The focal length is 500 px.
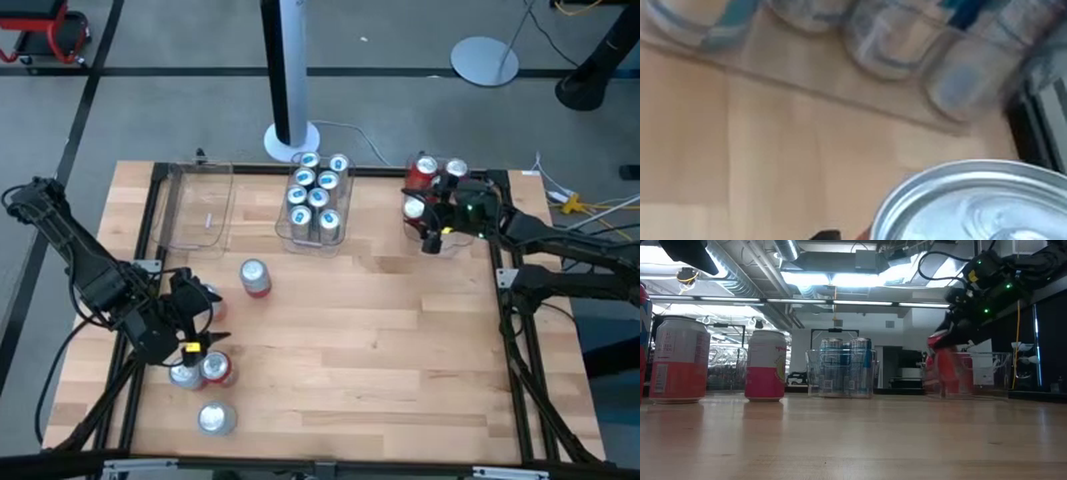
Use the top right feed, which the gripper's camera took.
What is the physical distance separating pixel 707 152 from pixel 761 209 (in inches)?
1.43

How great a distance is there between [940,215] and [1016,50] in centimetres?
21.6

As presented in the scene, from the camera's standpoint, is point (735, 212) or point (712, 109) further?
point (712, 109)

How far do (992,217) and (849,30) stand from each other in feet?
0.742

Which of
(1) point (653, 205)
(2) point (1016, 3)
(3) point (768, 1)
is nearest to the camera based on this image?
(1) point (653, 205)

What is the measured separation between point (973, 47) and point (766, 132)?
123 millimetres

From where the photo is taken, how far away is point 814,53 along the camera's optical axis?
299mm

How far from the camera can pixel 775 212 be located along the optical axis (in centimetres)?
24.3

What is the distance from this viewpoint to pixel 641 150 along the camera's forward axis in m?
0.237

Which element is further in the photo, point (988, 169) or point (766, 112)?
point (766, 112)

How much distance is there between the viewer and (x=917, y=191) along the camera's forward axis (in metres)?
0.087

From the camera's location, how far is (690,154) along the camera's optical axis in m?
0.244

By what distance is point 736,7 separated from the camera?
0.258 meters

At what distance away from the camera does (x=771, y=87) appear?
28.3 centimetres

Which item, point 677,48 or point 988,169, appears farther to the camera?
point 677,48

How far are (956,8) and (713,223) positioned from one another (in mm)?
165

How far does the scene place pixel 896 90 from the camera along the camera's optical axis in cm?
31.5

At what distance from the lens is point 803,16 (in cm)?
29.0

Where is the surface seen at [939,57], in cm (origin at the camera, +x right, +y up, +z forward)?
(5.2, 3.7, 30.0)

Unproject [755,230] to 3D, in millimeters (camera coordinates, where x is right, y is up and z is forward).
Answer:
(-44, -50, 235)

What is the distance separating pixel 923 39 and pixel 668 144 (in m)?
0.144

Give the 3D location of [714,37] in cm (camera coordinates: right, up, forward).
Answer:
(-6.7, 4.0, 27.4)

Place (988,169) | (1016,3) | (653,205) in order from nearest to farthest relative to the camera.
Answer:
1. (988,169)
2. (653,205)
3. (1016,3)
